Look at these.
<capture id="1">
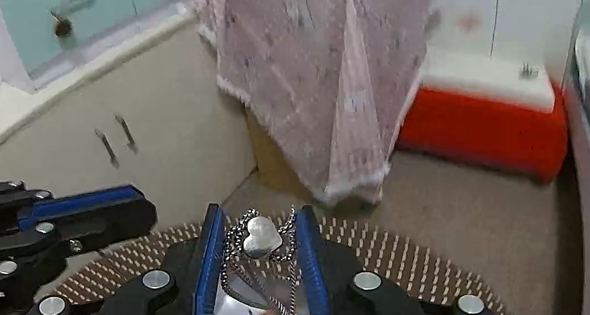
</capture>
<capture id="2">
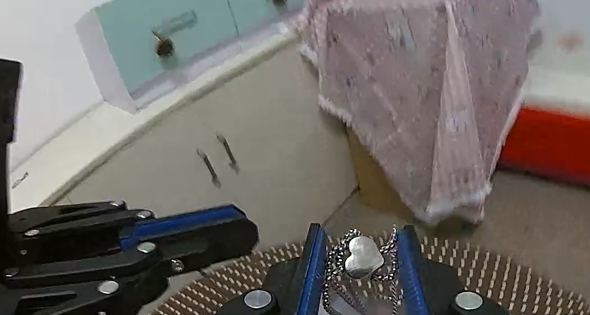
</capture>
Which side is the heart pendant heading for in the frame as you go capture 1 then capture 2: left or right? right
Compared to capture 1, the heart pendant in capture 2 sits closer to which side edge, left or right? right
